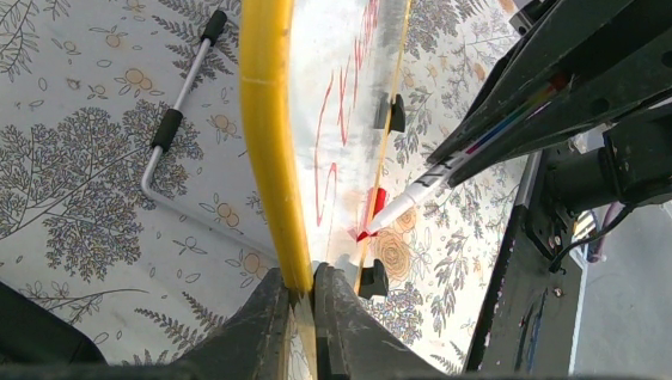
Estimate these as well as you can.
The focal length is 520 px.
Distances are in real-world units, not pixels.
* **dist point [426, 212] to point [112, 56]:** 27cm
* **deeper of point [112, 56] and point [260, 61]:** Point [112, 56]
* **d(point [260, 61], point [147, 124]):** 25cm
* **more remote of point [426, 212] and point [14, 351]:** Point [426, 212]
* **additional distance point [596, 176] beyond point [147, 124]:** 26cm
* **depth to point [456, 197]:** 48cm
